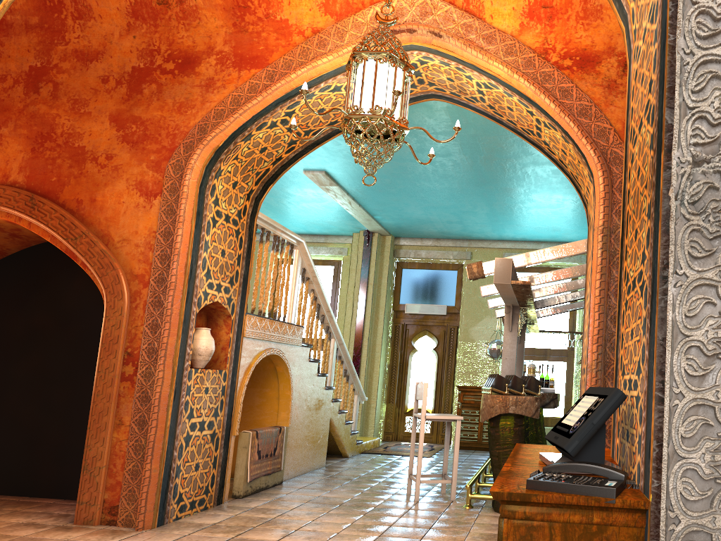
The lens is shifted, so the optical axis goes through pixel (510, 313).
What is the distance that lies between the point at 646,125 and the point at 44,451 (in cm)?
670

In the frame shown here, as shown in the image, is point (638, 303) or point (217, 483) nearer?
point (638, 303)

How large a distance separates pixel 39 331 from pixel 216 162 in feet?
8.87

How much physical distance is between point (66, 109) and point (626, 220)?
565 cm

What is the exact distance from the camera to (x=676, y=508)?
62.9 inches

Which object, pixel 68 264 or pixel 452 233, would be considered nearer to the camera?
pixel 68 264

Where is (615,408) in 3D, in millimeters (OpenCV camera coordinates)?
(408, 346, 2194)

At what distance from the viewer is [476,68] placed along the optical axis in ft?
17.8

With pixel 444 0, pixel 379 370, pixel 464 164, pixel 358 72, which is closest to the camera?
pixel 358 72

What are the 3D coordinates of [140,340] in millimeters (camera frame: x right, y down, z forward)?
(-3189, 237, 5251)

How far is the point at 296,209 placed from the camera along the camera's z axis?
11373 mm

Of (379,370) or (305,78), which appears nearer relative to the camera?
(305,78)

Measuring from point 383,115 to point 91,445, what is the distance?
3780 mm

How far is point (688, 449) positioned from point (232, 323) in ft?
18.4

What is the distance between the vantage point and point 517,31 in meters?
5.30

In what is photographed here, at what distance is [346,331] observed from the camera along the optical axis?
1276 cm

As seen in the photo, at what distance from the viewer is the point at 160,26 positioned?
18.2 feet

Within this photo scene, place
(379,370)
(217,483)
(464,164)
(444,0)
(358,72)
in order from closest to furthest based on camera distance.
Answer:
1. (358,72)
2. (444,0)
3. (217,483)
4. (464,164)
5. (379,370)

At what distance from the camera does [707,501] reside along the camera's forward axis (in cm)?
161

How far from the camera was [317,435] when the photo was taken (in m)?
8.60

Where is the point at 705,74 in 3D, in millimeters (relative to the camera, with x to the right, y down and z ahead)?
(567, -690, 1730)

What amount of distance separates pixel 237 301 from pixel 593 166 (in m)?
3.85

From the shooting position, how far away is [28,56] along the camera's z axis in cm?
566
